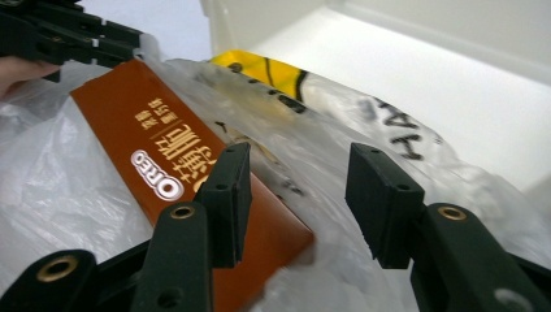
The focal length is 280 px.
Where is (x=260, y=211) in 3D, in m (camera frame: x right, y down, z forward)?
(-0.007, 0.025, 0.128)

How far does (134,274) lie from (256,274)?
0.06 meters

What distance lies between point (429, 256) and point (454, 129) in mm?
180

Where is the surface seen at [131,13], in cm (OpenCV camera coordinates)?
(-19.6, -19.4, 38.3)

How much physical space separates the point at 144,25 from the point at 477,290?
16.37 inches

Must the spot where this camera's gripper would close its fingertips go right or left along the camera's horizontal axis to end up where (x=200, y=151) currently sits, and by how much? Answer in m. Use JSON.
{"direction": "left", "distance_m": 0.048}

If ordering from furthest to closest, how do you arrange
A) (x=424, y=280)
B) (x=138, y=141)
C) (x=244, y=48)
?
(x=244, y=48) → (x=138, y=141) → (x=424, y=280)

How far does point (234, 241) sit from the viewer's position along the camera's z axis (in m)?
0.08

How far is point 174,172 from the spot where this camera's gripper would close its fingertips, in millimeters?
68

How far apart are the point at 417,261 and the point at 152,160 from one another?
5.15 inches

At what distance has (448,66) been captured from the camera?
253mm

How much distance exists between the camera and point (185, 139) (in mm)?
156

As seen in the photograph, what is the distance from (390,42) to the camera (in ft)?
0.93

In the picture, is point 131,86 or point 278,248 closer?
point 278,248

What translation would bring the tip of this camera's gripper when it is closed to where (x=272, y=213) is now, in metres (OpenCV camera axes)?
(-0.010, 0.020, 0.016)

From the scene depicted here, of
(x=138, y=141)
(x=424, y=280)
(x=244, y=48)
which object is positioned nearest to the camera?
(x=424, y=280)

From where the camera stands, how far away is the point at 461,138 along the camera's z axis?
20.4cm

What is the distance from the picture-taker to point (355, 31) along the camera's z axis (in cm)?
30.0

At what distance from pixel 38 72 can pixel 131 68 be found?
0.303 ft

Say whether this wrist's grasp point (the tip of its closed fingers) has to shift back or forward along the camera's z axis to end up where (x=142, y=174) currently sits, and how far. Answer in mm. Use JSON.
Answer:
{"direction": "forward", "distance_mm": 33}

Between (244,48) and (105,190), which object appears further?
(244,48)

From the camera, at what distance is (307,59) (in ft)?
0.92

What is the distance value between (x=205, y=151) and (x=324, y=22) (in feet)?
0.79

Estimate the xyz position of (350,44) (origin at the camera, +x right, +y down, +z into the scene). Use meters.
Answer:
(0.077, -0.113, 0.287)

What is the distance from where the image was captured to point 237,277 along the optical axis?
10.5 centimetres

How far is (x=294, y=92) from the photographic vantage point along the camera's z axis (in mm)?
183

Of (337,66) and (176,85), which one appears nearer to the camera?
(176,85)
